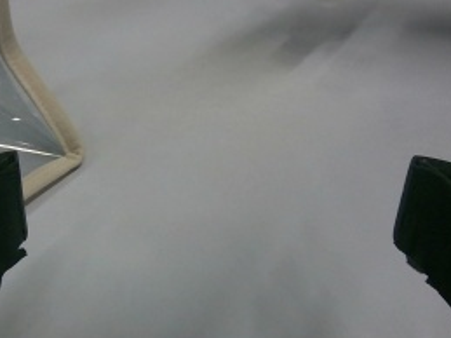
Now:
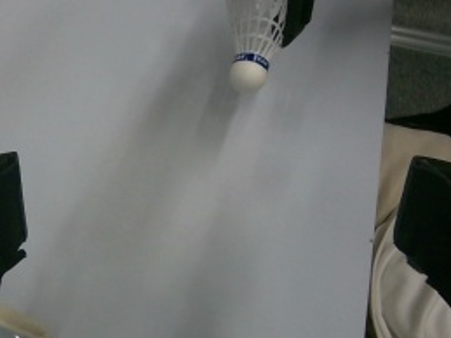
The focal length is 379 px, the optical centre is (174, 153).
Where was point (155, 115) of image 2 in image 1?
[243, 47]
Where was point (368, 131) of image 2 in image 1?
out of view
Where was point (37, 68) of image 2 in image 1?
[135, 5]
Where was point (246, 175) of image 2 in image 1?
[336, 98]
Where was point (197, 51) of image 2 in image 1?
[292, 21]
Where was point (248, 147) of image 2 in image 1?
[339, 82]
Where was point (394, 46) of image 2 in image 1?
out of view
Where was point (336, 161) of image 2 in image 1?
[444, 109]
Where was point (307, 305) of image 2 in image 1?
hidden
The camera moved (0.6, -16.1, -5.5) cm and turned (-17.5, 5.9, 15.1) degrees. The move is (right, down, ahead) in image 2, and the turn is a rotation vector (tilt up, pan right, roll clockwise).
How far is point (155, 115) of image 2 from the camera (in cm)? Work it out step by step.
In image 1: (243, 47)
Lens distortion: small
Without the rotation = (243, 47) rotated by (17.5, -5.9, -15.1) degrees = (160, -103)
Parallax in y = -103 - 115 = -218 px
Pixels from centre = -103 - 153 = -256 px
Depth = (focal length * move down - pixels from centre * move ahead) / parallax = (379 * (-16.1) - (-256) * (-5.5)) / (-218) = (-6101.9 - 1408) / (-218) = -7509.9 / (-218) = 34.4 cm
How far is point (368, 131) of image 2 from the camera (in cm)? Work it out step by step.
In image 1: out of view, so can't triangulate
Estimated depth ≈ 32.2 cm
